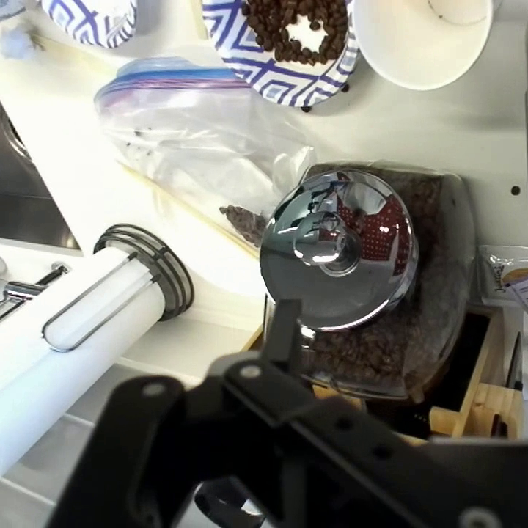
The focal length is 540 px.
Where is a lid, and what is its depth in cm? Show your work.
Pixel: (340, 243)
Opposite edges: (264, 279), (411, 220)
Size in pixels = sqrt((411 - 264)^2 + (279 - 220)^2) = 158 px
Real size: about 12.3 cm
Depth = focal length * real size / size in pixels = 540 * 12.3 / 158 = 42.0 cm
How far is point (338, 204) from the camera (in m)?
0.415
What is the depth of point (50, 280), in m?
0.911
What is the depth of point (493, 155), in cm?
47.8
